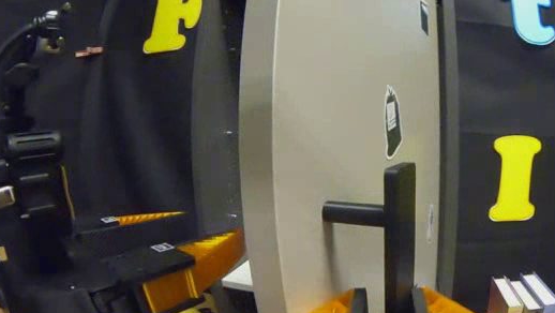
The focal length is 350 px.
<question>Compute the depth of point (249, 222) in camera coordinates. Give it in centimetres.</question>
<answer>The camera is 12 cm from point (249, 222).</answer>
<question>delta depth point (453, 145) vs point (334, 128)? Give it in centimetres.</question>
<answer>by 21 cm</answer>
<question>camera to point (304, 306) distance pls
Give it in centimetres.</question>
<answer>13 cm, roughly.</answer>
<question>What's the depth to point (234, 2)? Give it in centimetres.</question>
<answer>It's about 43 cm away.</answer>
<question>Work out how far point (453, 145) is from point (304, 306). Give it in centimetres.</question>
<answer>It comes to 31 cm.</answer>
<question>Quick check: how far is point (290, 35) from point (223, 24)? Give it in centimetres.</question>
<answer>Estimated: 35 cm.</answer>
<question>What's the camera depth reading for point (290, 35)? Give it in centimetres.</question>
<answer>12 cm.</answer>
